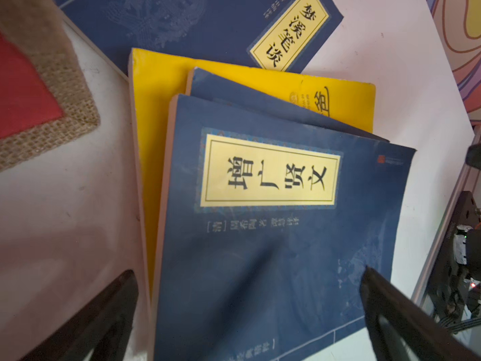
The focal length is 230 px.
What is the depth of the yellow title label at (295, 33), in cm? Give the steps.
Real size ≈ 3.2 cm
Opposite edges: (278, 18), (306, 44)
Size in pixels = √((306 - 278)² + (44 - 18)²) = 38 px
Depth = focal length · real size / size in pixels = 230 · 3.2 / 38 = 19.4 cm
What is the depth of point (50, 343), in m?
0.06
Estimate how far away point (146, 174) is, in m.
0.11
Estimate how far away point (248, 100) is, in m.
0.13
